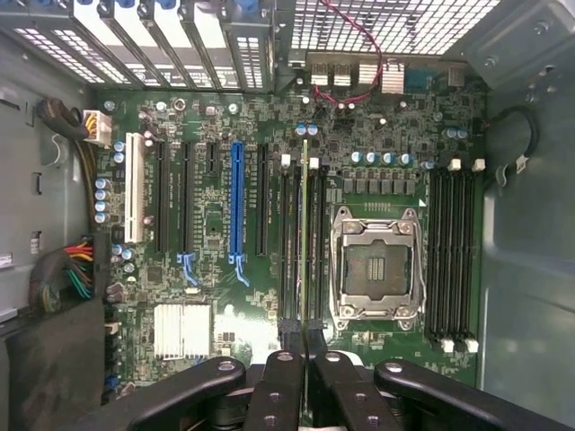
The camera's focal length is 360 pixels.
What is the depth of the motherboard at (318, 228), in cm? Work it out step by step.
Actual span ≈ 31.8 cm
Opposite edges: (101, 229), (480, 228)
Apparent span = sqrt((480 - 101)^2 + (229 - 228)^2) = 379 px
Depth = focal length * actual span / apparent span = 360 * 31.8 / 379 = 30.2 cm
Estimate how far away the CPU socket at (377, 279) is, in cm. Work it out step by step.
Actual span ≈ 8.3 cm
Opposite edges: (377, 219), (377, 319)
Apparent span = 319 - 219 = 100 px
Depth = focal length * actual span / apparent span = 360 * 8.3 / 100 = 29.9 cm
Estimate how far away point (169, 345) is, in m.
0.284
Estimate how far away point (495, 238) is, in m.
0.291
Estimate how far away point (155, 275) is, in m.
0.292
